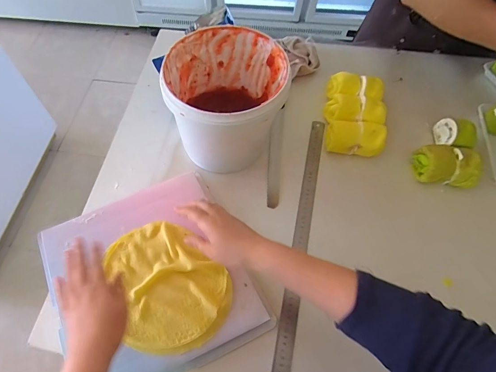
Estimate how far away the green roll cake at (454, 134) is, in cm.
58.8
